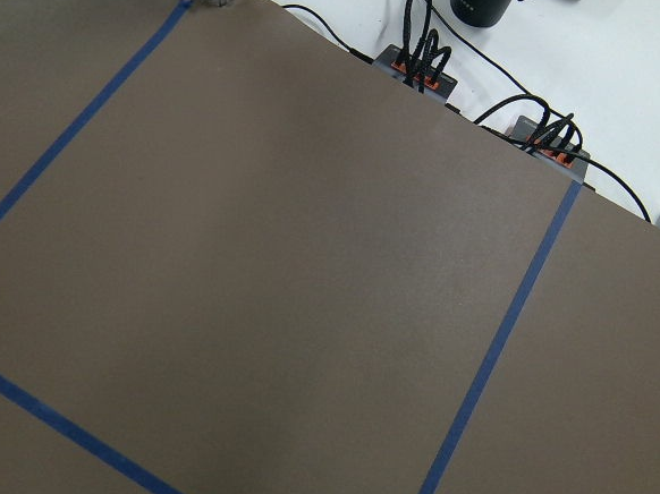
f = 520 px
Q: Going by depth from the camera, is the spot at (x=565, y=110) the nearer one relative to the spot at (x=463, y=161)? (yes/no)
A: no
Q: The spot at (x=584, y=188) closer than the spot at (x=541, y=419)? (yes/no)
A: no
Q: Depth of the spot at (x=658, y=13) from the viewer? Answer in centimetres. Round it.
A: 71 cm
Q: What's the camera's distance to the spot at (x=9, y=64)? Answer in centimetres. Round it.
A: 46 cm
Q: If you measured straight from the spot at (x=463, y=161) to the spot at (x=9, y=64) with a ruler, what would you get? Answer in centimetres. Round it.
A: 41 cm
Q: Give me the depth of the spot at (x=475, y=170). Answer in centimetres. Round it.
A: 48 cm
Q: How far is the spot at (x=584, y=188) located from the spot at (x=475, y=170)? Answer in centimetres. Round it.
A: 10 cm
